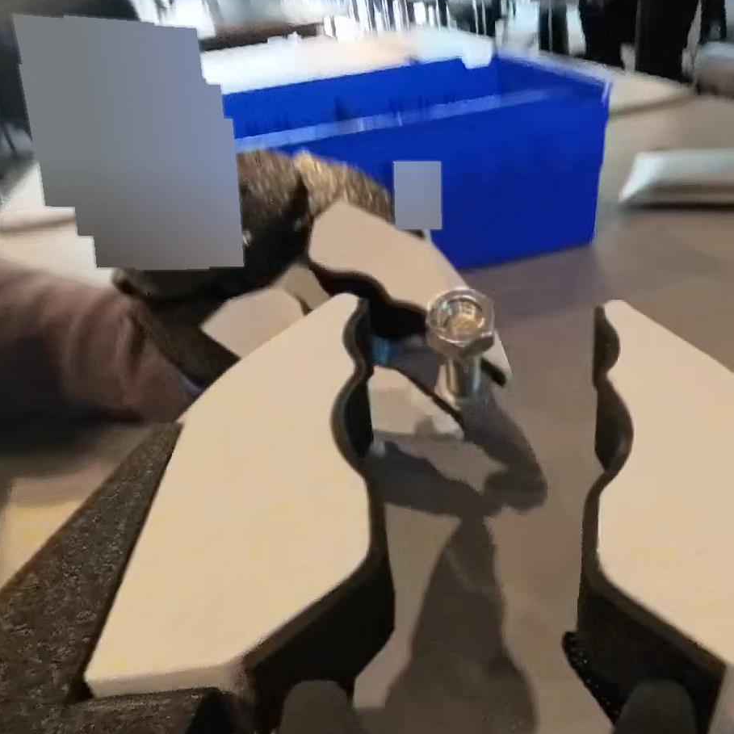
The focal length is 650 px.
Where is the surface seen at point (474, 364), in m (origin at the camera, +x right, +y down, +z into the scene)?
(0.031, -0.001, 0.172)

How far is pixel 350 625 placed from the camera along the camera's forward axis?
71 mm

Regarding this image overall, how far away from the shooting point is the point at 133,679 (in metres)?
0.066

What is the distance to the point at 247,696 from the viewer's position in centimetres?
6.6

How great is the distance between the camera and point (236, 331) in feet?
0.725

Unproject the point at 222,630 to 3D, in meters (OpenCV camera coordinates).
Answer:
(-0.013, 0.026, 0.069)

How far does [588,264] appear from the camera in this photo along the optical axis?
39.5 centimetres

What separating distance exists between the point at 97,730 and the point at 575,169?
0.387 meters

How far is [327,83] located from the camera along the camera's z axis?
52.8 centimetres

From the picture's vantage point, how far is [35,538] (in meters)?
0.287

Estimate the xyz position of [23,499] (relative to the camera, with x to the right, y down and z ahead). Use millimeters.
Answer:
(-139, 55, 310)

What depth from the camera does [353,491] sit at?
0.083m

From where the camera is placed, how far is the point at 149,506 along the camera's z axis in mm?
85
